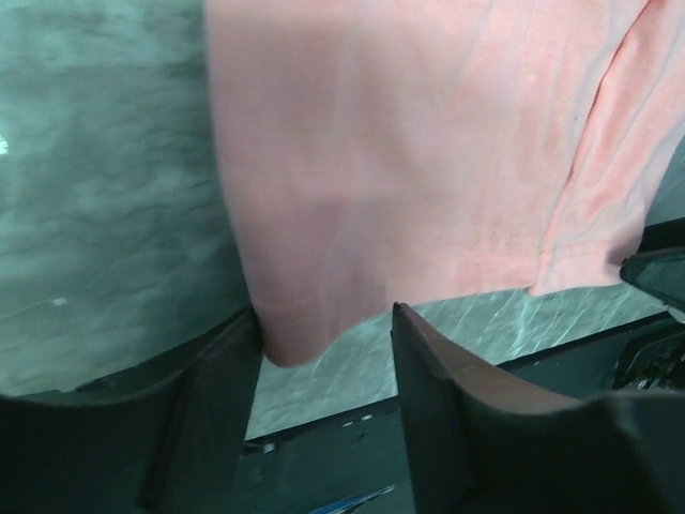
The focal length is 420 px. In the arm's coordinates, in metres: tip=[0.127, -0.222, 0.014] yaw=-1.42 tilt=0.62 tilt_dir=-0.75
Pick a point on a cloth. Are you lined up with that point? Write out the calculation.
Cloth: pixel (420, 150)
Spot straight below the gripper: (321, 305)
Error right in the image ≈ 0.043 m
Error up in the image ≈ 0.049 m
Image right, in the arm's axes = (cos(yaw), sin(yaw)) = (cos(-1.42), sin(-1.42)) = (0.150, -0.989)
Image up, in the arm's axes = (-sin(yaw), cos(yaw)) = (0.989, 0.150)
Move = error right * image right + error up * image up = 0.043 * (0.150, -0.989) + 0.049 * (0.989, 0.150) = (0.055, -0.035) m
New position = tip + move = (0.127, -0.222) + (0.055, -0.035) = (0.182, -0.257) m
Distance to move = sqrt(0.055^2 + (-0.035)^2) = 0.065 m
Lined up (within 0.02 m)? 0.065 >= 0.02, so no
